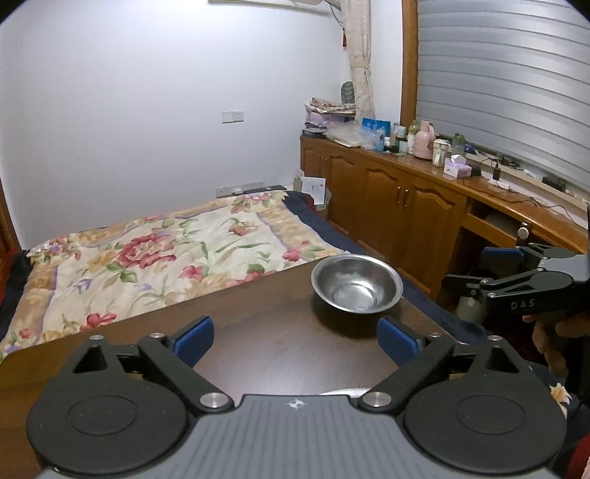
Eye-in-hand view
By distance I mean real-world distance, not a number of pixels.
[INFO] the point at <470, 159> → the point at <381, 41> length: 1.17 m
[INFO] distance from the point at <199, 333> to the point at <167, 169>: 2.07 m
[INFO] further back: the point at <199, 333> or the point at <470, 159>: the point at <470, 159>
